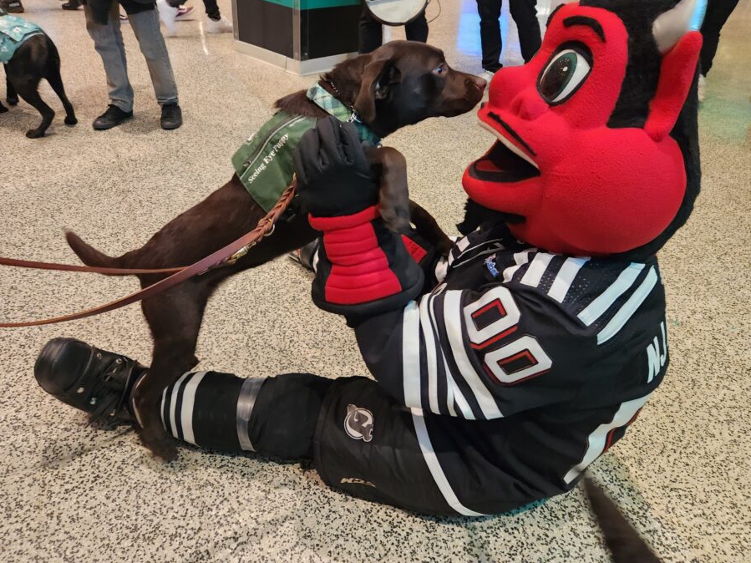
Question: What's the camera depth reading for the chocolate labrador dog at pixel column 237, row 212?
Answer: 1.36 m

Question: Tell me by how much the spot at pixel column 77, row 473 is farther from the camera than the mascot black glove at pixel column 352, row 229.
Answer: 0.30 m

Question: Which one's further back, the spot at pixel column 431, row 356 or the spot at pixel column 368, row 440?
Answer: the spot at pixel column 368, row 440

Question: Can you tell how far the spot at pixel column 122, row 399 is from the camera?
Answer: 1.36 m

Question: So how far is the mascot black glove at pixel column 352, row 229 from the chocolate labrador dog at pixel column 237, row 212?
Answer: 0.43 m

